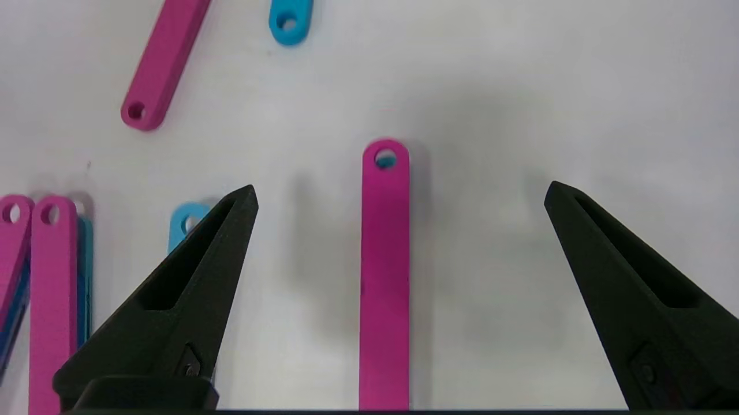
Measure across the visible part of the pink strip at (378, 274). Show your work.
Physical span ≈ 2.0 cm
Edges: (361, 274), (410, 274)
Span in pixels = 410 - 361 = 49 px
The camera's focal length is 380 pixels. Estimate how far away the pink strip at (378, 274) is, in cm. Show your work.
Depth = focal length * physical span / span in pixels = 380 * 2.0 / 49 = 15.5 cm
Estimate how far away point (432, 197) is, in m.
0.16
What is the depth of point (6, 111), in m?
0.19
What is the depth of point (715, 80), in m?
0.15
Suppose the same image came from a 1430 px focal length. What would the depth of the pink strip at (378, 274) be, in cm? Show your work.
Depth = focal length * physical span / span in pixels = 1430 * 2.0 / 49 = 58.4 cm
